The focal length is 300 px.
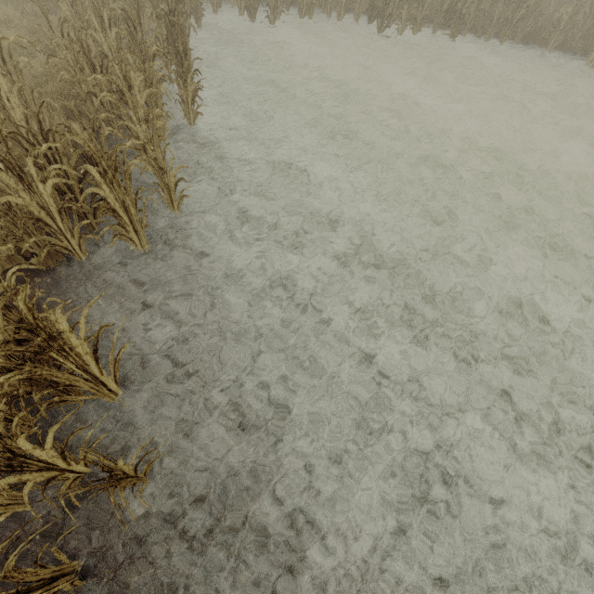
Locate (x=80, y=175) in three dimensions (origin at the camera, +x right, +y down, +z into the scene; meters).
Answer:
(-2.88, -1.61, 3.95)

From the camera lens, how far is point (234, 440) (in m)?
3.51

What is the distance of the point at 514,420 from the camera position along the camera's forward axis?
4035 mm

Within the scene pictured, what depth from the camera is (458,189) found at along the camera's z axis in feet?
23.0

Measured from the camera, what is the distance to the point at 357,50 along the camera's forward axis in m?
11.1

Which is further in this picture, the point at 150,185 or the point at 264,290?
the point at 150,185

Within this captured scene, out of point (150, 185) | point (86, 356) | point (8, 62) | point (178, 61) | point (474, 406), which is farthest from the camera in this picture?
point (8, 62)

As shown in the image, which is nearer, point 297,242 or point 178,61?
point 297,242

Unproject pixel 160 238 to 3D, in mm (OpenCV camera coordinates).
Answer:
(-2335, -1005, 5066)

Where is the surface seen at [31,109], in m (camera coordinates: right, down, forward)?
(-4.42, -3.11, 4.93)

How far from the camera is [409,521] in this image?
10.7 feet

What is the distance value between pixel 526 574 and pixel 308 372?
3094 mm

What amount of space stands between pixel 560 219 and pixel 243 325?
24.8 feet

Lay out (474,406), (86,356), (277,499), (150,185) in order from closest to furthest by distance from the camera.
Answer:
(86,356)
(277,499)
(474,406)
(150,185)

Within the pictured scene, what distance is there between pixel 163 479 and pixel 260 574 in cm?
135

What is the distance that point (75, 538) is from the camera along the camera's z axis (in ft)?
9.43

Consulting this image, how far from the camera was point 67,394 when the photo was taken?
10.5ft

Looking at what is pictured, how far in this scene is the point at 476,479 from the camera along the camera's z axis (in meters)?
3.58

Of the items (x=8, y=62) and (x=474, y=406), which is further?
(x=8, y=62)

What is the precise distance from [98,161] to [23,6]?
1070 cm

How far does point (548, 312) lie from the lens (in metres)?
5.20

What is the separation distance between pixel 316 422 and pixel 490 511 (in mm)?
2186

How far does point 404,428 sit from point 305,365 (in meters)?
1.49
